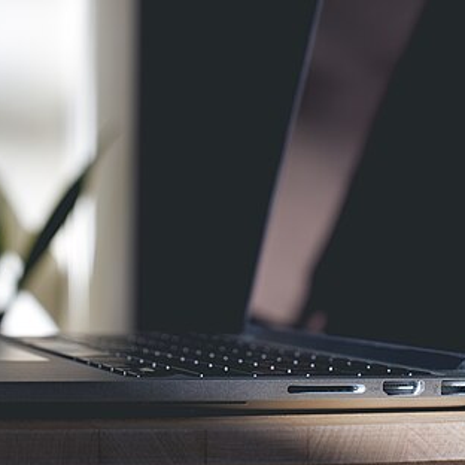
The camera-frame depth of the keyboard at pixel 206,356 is 0.76 meters.
